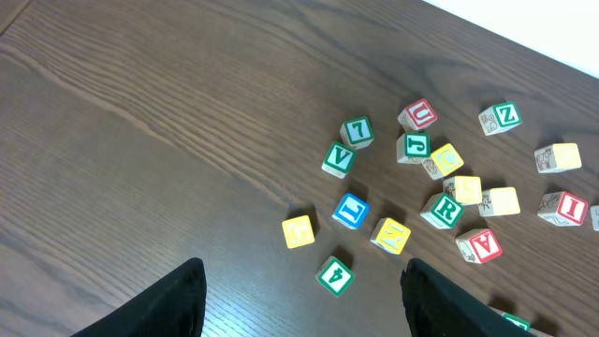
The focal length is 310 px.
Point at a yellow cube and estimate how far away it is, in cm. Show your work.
Position in the image: (298, 232)
Edge pixels: (295, 218), (301, 246)
Apparent size = sqrt((301 - 295)**2 + (246 - 218)**2) = 29 px
Actual size ~ 3.0 cm
Depth = focal length * actual size / apparent size = 310 * 3.0 / 29 = 32.1 cm
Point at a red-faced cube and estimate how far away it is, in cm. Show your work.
Position in the image: (477, 242)
Edge pixels: (463, 254), (495, 238)
Apparent size = sqrt((495 - 463)**2 + (254 - 238)**2) = 36 px
Actual size ~ 3.9 cm
Depth = focal length * actual size / apparent size = 310 * 3.9 / 36 = 33.6 cm
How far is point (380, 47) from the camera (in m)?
0.416
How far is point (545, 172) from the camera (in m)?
0.378
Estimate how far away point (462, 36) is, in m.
0.422
